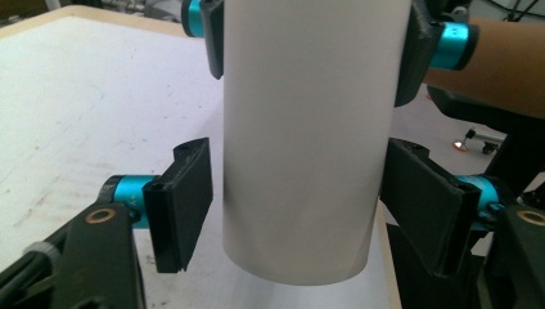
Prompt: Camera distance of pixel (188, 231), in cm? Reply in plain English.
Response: Pixel (188, 231) sits about 8.6 cm away.

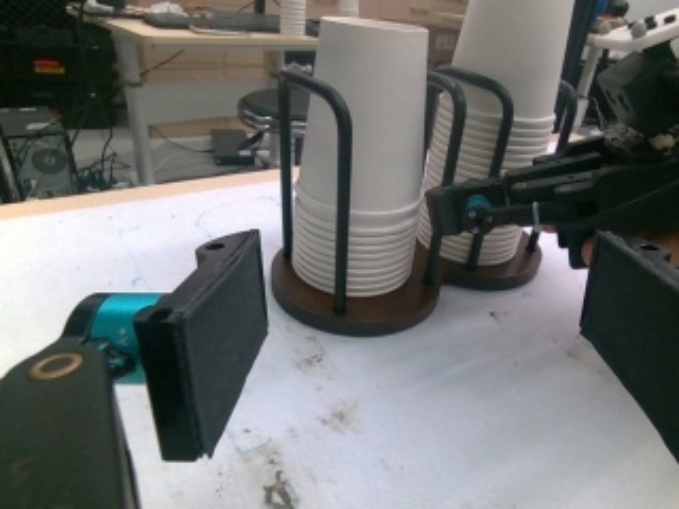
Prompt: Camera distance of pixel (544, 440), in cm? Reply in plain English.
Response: Pixel (544, 440) sits about 20.2 cm away.

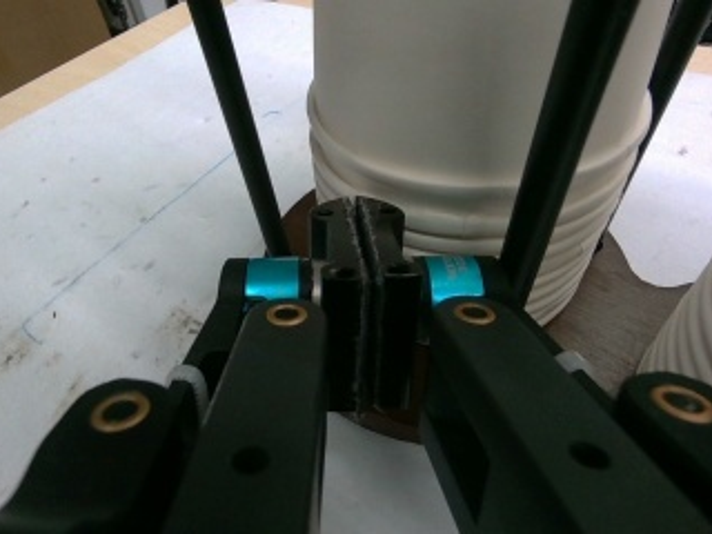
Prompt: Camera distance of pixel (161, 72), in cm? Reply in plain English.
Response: Pixel (161, 72) sits about 27.4 cm away.

